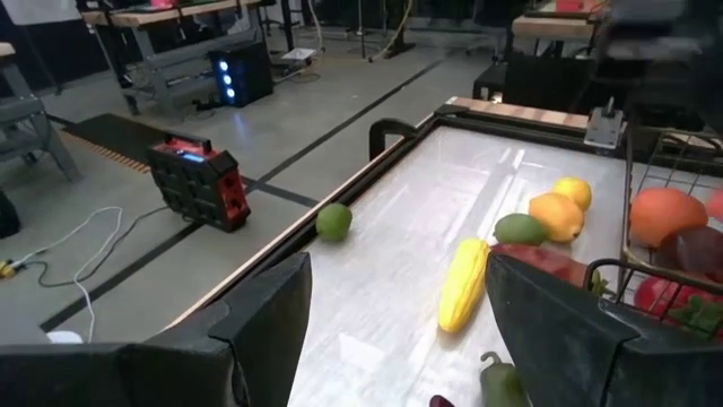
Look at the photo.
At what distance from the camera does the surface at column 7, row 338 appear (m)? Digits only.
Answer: 1.261
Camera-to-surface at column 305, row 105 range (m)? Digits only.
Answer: 3.227
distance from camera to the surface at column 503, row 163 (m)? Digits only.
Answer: 0.640
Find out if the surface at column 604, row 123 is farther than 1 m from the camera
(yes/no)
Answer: No
